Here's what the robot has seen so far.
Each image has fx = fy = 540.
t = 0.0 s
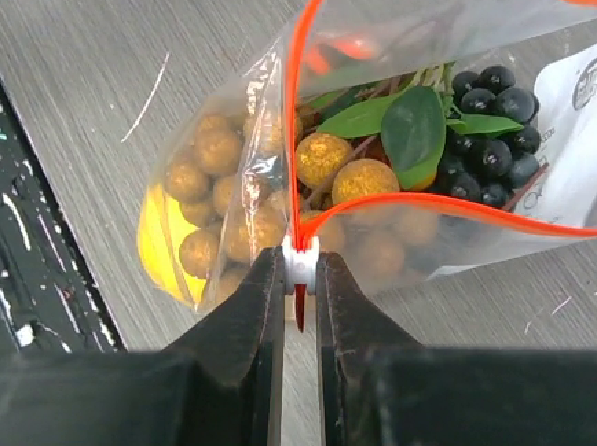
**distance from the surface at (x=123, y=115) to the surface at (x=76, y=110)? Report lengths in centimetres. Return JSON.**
{"value_cm": 3.9}

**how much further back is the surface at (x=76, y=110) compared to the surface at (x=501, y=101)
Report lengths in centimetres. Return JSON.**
{"value_cm": 17.3}

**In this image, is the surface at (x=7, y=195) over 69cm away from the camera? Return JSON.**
{"value": false}

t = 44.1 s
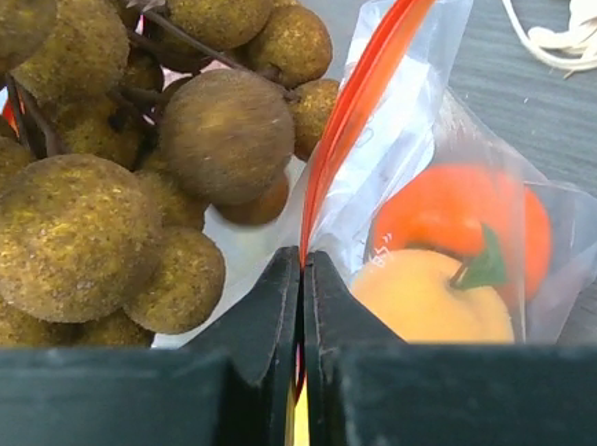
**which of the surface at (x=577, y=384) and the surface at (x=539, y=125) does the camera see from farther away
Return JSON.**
{"value": "surface at (x=539, y=125)"}

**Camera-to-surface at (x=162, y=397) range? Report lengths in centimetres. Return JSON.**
{"value_cm": 3.6}

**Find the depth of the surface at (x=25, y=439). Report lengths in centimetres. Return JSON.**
{"value_cm": 3.2}

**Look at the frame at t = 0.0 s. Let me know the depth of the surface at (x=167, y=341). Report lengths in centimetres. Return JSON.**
{"value_cm": 37.4}

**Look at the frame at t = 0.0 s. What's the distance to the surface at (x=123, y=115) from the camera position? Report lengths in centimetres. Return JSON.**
{"value_cm": 40.9}

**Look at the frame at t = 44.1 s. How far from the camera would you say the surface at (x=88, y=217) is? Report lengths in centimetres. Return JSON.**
{"value_cm": 8.9}

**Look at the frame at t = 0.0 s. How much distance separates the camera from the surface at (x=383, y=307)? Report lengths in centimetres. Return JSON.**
{"value_cm": 36.3}

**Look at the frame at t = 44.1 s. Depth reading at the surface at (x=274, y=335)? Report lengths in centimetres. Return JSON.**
{"value_cm": 8.8}

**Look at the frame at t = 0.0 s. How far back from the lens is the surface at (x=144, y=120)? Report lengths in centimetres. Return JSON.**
{"value_cm": 40.6}

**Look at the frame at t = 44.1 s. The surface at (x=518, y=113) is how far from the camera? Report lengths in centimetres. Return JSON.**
{"value_cm": 35.7}

